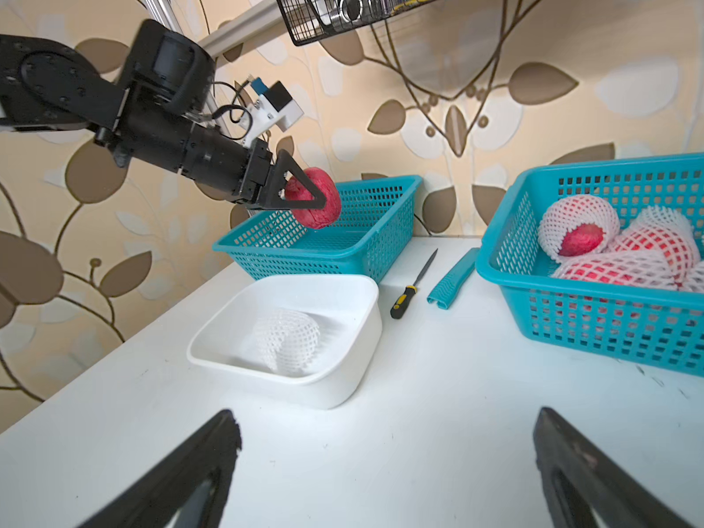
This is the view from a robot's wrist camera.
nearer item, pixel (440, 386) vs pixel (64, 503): Pixel (440, 386).
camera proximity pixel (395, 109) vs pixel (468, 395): Pixel (468, 395).
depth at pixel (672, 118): 31.6 cm.
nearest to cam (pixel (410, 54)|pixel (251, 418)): Pixel (251, 418).
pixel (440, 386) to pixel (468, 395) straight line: 3.0 cm.
